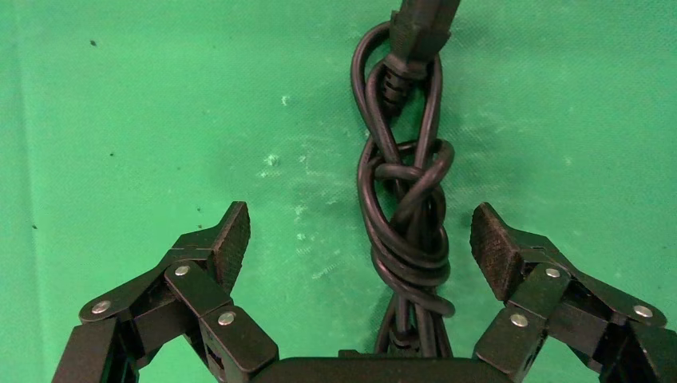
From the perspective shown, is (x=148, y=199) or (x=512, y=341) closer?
(x=512, y=341)

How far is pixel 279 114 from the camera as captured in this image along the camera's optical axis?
6.71 inches

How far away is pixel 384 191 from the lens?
0.163 metres

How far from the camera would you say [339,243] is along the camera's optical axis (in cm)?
17.8

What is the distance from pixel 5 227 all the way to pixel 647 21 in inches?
13.55

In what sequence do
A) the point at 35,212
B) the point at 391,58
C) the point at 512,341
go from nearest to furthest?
the point at 512,341 → the point at 391,58 → the point at 35,212

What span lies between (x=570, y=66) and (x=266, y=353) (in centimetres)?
16.8

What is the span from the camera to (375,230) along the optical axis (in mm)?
148

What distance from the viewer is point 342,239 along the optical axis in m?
0.177

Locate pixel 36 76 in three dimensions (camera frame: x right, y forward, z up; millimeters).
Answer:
(-161, 183, 63)

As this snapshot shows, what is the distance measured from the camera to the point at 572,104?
0.155 metres

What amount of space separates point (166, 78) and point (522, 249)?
0.584 ft

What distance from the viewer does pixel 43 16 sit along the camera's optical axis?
0.176 m

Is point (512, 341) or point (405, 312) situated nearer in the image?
point (512, 341)

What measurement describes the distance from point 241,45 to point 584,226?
0.186 m

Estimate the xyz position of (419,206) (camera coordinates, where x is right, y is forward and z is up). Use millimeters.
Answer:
(33, 145, -4)

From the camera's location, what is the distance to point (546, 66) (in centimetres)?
15.4

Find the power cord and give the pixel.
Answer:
(407,231)
